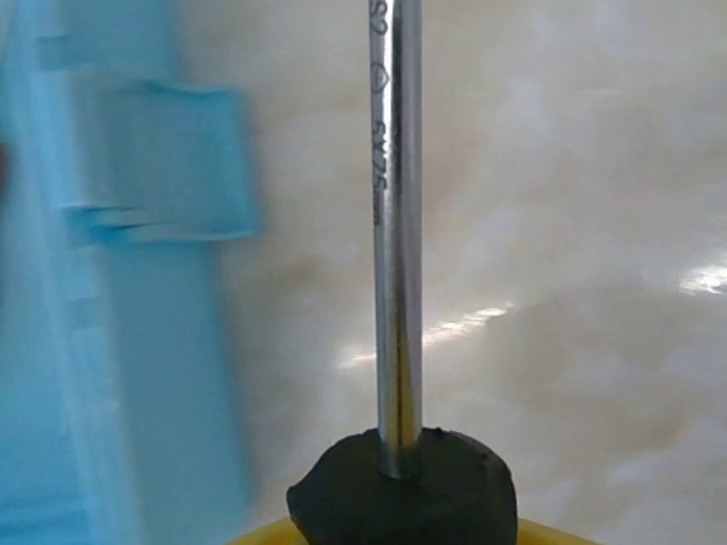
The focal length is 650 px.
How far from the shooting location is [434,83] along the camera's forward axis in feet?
0.650

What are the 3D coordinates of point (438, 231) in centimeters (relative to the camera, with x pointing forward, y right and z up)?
(19.9, 2.3, 1.2)

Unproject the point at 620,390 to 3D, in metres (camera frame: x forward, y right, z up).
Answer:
(0.184, 0.074, -0.034)

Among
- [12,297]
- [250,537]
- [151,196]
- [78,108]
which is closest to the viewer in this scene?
[250,537]

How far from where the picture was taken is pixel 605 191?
184 millimetres

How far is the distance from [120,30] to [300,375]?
11.5 cm

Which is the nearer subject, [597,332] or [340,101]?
[597,332]

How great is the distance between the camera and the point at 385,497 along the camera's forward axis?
0.235 feet

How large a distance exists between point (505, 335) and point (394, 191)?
0.125 meters

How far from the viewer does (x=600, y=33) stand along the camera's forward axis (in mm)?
183

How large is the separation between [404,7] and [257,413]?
171 mm

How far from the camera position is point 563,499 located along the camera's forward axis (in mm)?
189

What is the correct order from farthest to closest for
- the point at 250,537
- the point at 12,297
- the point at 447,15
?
the point at 12,297 → the point at 447,15 → the point at 250,537

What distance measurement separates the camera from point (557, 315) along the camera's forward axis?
0.189 meters

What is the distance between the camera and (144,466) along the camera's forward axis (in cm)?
15.9

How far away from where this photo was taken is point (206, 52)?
221 millimetres

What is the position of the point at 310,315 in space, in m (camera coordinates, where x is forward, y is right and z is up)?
(0.213, -0.017, -0.014)

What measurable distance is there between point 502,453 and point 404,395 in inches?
4.98

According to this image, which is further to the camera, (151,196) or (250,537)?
(151,196)

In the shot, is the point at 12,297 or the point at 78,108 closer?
the point at 78,108

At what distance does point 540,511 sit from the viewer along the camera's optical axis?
19.2 centimetres

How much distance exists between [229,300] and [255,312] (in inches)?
0.41
